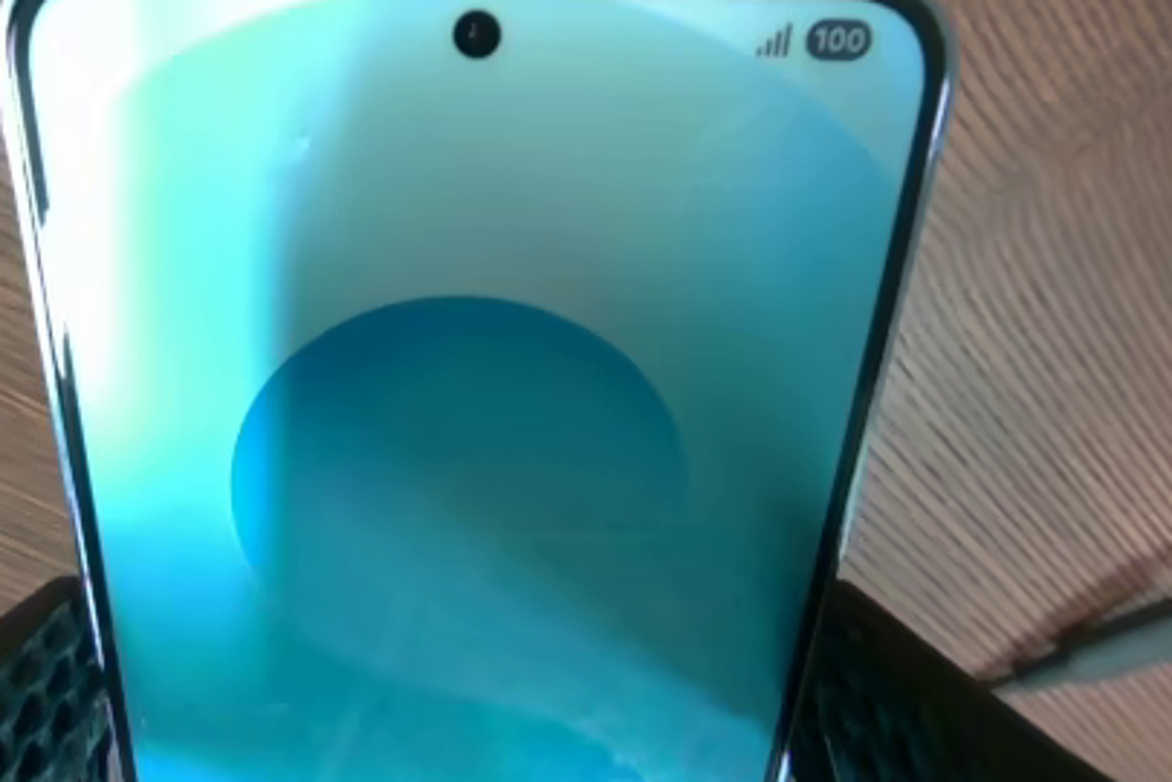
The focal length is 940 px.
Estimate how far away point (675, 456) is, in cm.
7.8
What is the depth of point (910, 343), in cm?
14.1
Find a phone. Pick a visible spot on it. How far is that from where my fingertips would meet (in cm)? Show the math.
Where the fingertips would meet: pixel (443, 633), depth: about 9.5 cm
Phone: pixel (467, 201), depth: about 7.0 cm
Forward = object depth - fingertip depth = 7.0 - 9.5 = -2.5 cm
Right of the fingertips: about 0.2 cm
Down from the fingertips: about -4.1 cm
Total distance = sqrt(forward^2 + right^2 + down^2) = sqrt((-2.5)^2 + 0.2^2 + (-4.1)^2) = 4.8 cm
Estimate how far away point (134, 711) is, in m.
0.088
